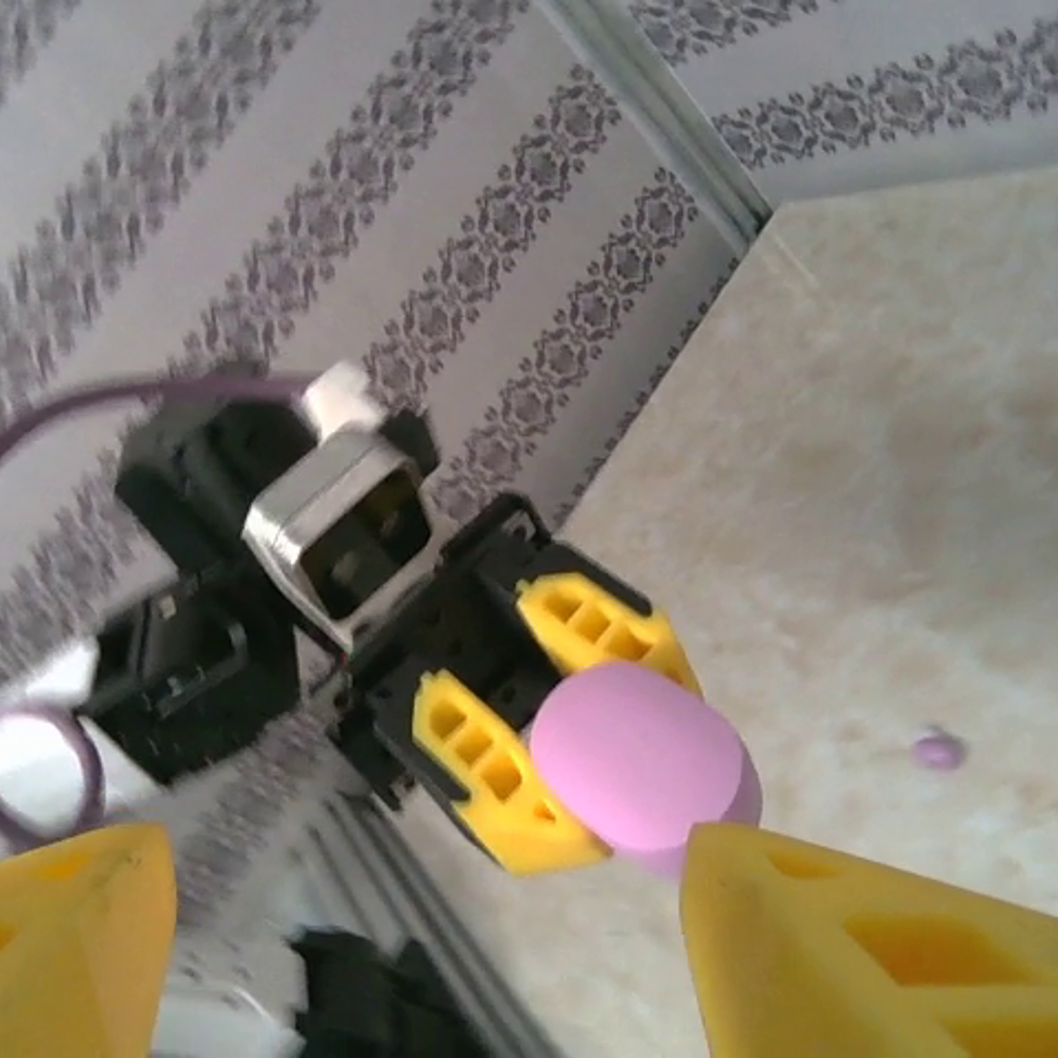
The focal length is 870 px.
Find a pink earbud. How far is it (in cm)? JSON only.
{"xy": [635, 754], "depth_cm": 20.1}
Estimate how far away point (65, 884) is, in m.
0.076
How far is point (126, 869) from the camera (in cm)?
8.0
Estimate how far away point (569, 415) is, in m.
0.893
